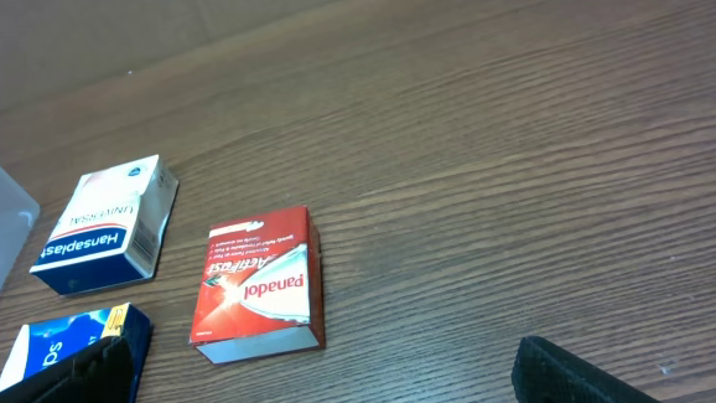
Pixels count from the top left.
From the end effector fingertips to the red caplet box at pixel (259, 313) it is 12.9 centimeters.
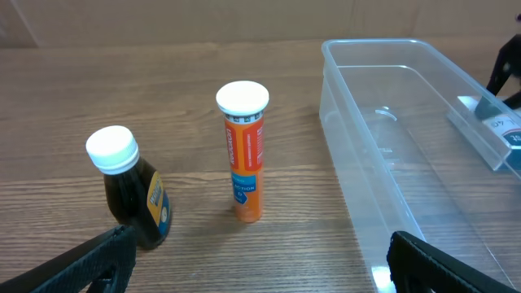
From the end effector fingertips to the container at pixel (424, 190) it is 25.7 centimeters.
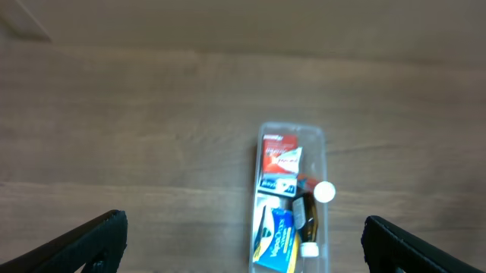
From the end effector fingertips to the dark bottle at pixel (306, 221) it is 39.1 centimeters.
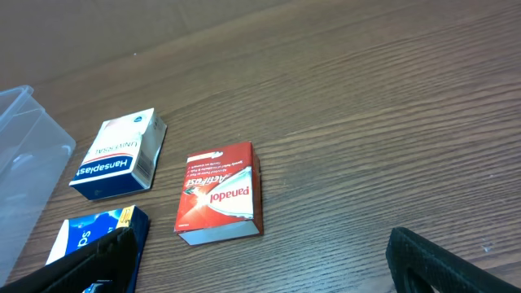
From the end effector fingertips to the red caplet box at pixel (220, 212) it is 12.9 centimeters.
